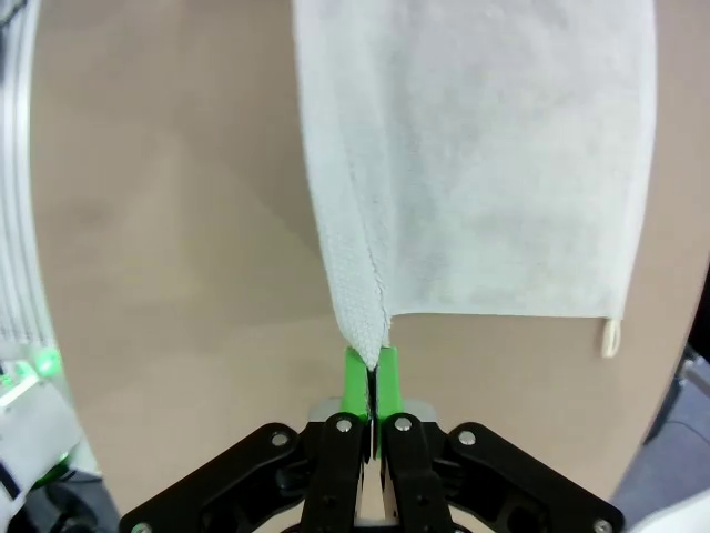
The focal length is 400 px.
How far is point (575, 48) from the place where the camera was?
0.219 meters

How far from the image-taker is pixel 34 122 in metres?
0.223

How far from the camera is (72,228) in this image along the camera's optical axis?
0.253 metres

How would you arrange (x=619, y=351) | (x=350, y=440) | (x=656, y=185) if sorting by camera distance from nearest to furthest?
(x=350, y=440), (x=656, y=185), (x=619, y=351)

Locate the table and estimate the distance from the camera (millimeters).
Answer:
[166, 222], 255 millimeters

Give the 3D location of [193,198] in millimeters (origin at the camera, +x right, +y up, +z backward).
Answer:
(-109, 52, -250)

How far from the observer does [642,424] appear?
0.332 meters

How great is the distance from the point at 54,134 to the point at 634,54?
1.450 feet

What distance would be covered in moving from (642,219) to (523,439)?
217mm

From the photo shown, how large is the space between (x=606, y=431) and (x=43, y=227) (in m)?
0.546

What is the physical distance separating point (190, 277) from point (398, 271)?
146 mm

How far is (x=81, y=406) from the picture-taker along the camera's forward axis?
0.307 meters

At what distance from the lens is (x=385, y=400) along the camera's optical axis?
120mm

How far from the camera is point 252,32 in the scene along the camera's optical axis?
0.709 ft

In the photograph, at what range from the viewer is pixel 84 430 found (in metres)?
0.316

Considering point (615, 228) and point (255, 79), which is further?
point (615, 228)

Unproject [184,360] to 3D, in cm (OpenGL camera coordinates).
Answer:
(-13.4, -6.6, -28.9)

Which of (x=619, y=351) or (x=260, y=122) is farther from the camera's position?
(x=619, y=351)
